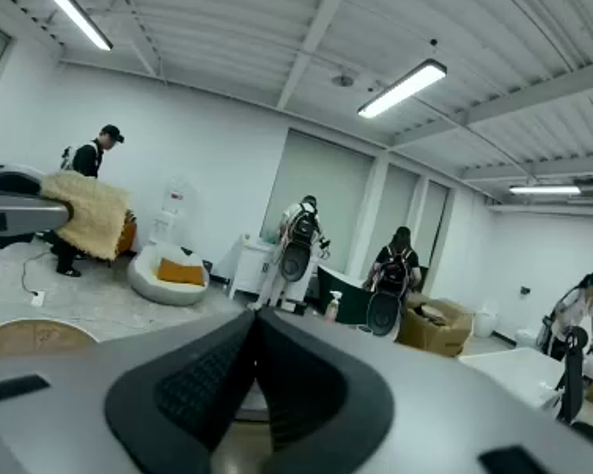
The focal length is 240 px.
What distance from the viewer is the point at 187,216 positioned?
3164mm

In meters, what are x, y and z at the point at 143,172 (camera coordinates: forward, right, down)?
(2.899, -2.182, -0.877)

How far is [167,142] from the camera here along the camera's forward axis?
2922mm

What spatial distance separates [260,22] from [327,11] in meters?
0.794

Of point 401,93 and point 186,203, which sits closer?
point 401,93

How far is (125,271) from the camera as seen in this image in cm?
255.5

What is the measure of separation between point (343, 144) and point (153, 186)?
299.8 centimetres

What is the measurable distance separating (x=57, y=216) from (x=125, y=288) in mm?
2692

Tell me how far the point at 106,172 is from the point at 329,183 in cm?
347.1

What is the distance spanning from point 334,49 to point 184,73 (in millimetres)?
2238

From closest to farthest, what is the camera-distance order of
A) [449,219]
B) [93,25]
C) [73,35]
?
[93,25] < [73,35] < [449,219]

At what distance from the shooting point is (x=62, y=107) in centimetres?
233.9

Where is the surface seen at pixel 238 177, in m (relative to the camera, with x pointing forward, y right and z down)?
(3.269, -0.832, -0.853)

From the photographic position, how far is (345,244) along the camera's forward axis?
3996 millimetres

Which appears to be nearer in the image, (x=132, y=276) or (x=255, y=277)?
(x=132, y=276)

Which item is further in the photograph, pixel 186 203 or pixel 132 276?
pixel 186 203

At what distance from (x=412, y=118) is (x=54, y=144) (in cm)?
536.4

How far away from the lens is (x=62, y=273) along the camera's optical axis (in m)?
1.837

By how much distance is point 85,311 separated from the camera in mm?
1587

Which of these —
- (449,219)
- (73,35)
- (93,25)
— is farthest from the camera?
(449,219)

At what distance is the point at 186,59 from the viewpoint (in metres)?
2.365

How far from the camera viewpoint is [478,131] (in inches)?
90.63

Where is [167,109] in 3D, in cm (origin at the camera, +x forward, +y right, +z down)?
(283.5, -187.1, -183.4)
